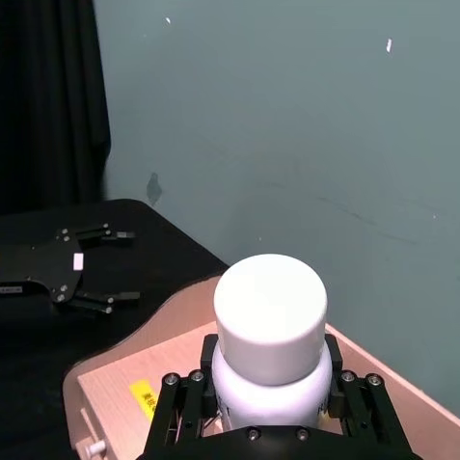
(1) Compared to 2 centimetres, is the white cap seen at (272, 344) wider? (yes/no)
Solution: Yes.
